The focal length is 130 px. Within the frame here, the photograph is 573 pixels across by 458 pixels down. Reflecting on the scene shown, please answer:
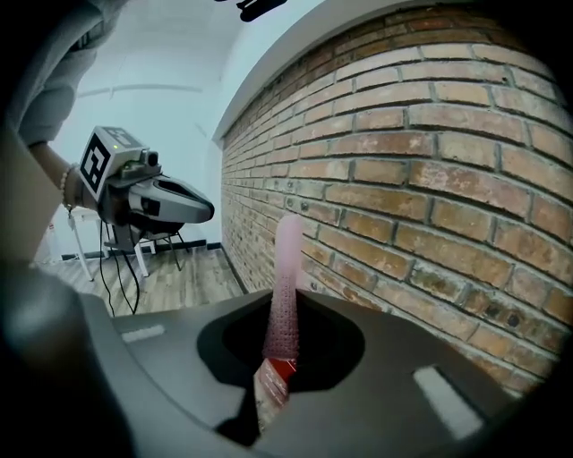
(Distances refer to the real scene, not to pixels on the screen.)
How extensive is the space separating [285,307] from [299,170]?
0.417 metres

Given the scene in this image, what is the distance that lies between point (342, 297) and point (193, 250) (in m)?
1.915

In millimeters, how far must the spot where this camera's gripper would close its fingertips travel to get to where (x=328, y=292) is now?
322

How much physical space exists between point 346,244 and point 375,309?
17.0 centimetres

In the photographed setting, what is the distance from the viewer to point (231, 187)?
113.9 cm

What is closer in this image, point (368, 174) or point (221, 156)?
point (368, 174)

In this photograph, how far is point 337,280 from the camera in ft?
1.107

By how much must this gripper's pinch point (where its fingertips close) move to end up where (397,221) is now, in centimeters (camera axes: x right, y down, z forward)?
(21.7, -5.9, 10.9)

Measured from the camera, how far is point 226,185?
1320 mm

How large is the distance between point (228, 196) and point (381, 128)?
129.2 centimetres

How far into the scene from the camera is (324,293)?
374 mm

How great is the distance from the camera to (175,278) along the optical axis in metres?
1.057

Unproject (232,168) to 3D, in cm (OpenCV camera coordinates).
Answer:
(-48.7, -49.9, 109.9)

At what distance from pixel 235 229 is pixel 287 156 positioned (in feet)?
2.761

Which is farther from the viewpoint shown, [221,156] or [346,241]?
[221,156]

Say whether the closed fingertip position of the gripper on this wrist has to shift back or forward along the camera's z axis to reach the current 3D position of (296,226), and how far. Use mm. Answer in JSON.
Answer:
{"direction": "forward", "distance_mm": 20}

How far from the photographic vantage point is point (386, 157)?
217mm

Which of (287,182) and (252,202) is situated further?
(252,202)

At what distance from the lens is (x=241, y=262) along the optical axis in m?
1.061

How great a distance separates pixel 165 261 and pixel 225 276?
0.825m

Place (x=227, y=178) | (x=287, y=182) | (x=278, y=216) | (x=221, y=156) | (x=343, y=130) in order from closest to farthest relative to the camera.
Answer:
(x=343, y=130) → (x=287, y=182) → (x=278, y=216) → (x=227, y=178) → (x=221, y=156)

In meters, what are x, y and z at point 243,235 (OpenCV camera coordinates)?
(-0.319, 0.079, 0.945)

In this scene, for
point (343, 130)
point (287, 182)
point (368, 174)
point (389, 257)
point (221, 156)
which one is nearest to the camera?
point (389, 257)

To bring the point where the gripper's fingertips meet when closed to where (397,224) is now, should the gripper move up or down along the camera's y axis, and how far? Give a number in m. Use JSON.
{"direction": "up", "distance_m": 0.053}

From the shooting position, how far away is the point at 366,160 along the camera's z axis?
251 millimetres

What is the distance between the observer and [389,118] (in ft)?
0.633

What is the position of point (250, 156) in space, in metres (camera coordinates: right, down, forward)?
(-0.224, -0.411, 0.753)
